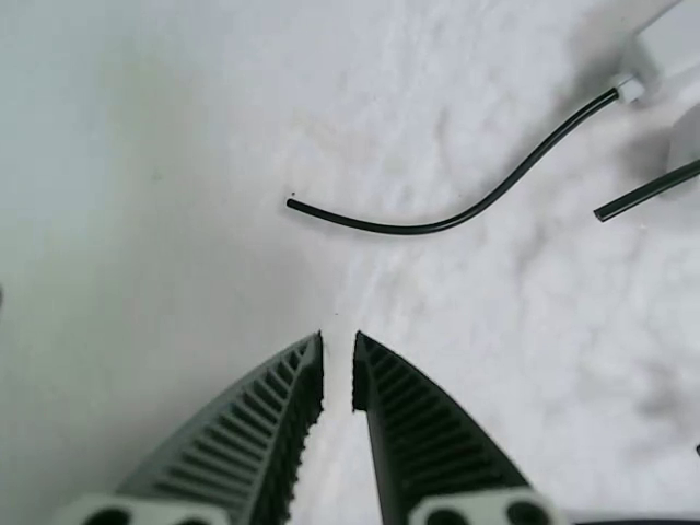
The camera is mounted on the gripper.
Going straight from the surface at (450, 176) to the surface at (224, 147) covers 3 inches.
Measured in 3D, the distance from the surface at (222, 125) to the surface at (618, 22) is 5 inches.
The actual distance between the surface at (681, 366) and the surface at (84, 133) is close to 8 inches.
The camera depth at the surface at (220, 89) is 7 inches.
From the lens, the surface at (450, 176) is about 6 inches away.
The distance from the camera to the surface at (222, 125) is 7 inches.
